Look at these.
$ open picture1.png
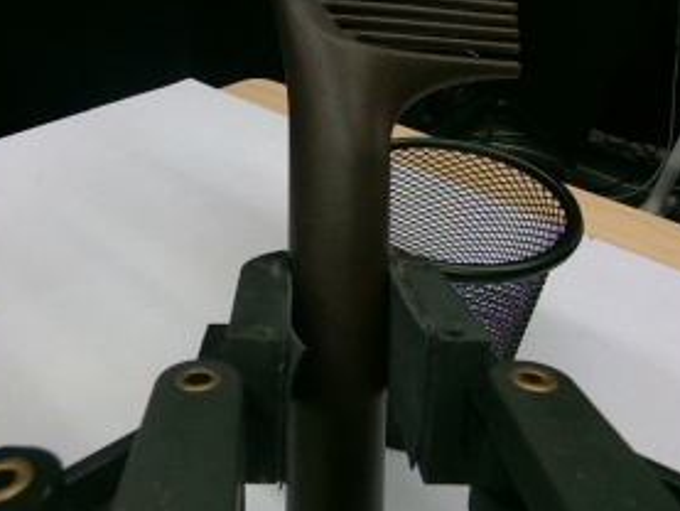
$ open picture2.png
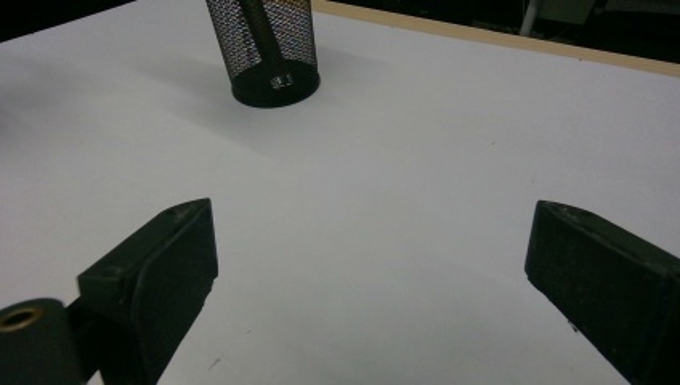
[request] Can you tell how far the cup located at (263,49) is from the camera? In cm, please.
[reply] 26.7 cm
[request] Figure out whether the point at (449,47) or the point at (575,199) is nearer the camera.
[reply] the point at (575,199)
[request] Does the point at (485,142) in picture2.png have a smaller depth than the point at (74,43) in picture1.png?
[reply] yes
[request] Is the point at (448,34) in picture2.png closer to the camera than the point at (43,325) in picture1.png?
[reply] no
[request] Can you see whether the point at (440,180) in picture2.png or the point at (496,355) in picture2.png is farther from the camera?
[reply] the point at (440,180) in picture2.png
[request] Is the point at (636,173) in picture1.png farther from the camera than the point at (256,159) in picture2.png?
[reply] yes
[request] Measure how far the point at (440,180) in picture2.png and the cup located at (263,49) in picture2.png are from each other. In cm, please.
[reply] 16.6 cm
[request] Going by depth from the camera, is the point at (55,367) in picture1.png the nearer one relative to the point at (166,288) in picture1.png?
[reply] yes
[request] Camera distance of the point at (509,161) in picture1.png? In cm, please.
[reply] 21.5 cm
